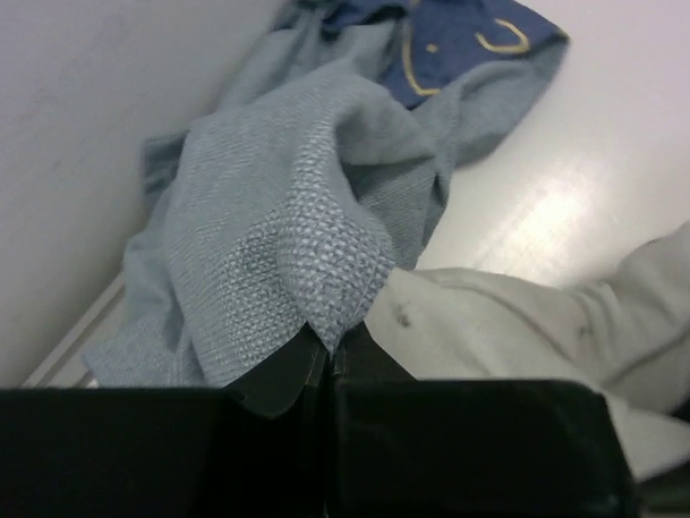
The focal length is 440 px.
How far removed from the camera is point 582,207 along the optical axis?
33.4 centimetres

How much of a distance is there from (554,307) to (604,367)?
0.045m

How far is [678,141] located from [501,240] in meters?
0.155

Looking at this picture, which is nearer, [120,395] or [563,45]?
[120,395]

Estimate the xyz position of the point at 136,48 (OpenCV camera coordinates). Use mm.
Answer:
(-132, -133, 280)

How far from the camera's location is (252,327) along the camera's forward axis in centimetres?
14.2

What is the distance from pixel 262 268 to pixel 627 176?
0.314 m

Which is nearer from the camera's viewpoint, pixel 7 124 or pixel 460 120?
pixel 7 124

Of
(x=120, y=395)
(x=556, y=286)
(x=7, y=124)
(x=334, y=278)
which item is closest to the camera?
(x=120, y=395)

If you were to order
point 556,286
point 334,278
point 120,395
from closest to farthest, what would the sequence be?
point 120,395 → point 334,278 → point 556,286

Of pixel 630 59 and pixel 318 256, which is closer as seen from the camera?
pixel 318 256

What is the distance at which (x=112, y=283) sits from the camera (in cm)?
38.7

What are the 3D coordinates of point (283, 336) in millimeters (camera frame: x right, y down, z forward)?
(-19, 24, 136)

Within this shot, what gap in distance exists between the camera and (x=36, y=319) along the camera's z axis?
0.355 m

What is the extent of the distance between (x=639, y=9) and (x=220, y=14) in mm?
335

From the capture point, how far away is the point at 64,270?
1.135 ft

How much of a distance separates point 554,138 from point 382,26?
0.178 meters

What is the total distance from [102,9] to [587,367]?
0.352 m

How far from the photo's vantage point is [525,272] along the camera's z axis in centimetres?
33.0

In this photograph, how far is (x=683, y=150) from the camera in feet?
1.082

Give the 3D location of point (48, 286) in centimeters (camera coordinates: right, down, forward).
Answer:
(-23.1, 2.1, 34.4)

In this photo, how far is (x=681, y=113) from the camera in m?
0.336

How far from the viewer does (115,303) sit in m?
0.379
